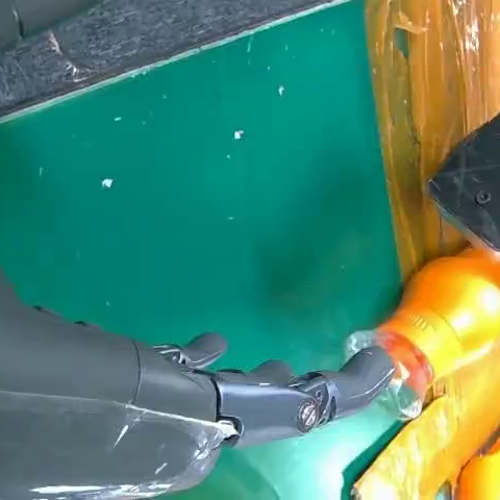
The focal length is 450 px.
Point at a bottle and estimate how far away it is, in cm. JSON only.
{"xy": [472, 294], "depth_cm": 29.9}
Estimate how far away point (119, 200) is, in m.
0.20
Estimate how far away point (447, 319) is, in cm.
29.8
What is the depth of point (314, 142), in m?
0.26
